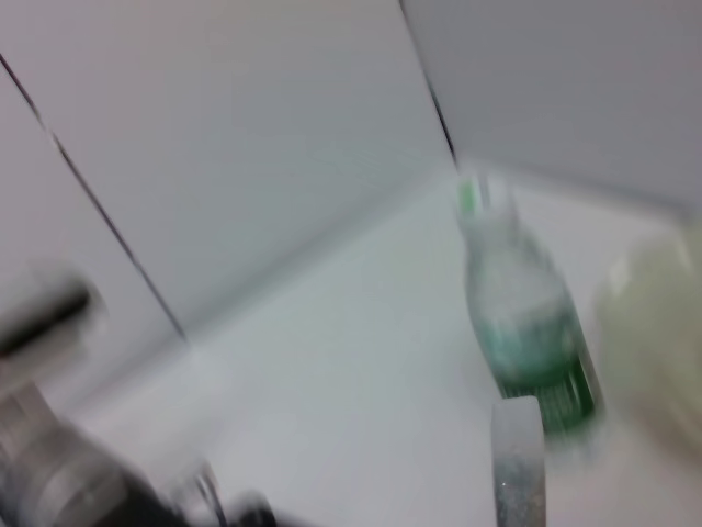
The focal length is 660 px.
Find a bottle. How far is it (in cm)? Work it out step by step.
Pixel: (524, 321)
Endpoints: (472, 320), (567, 289)
Size in the image = √((567 - 472)² + (320 - 289)²) = 100 px
Actual size ≈ 5.8 cm
Depth = focal length × actual size / size in the image = 660 × 5.8 / 100 = 38.3 cm
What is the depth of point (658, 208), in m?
0.600
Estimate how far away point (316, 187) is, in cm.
80.6
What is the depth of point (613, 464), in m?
0.423
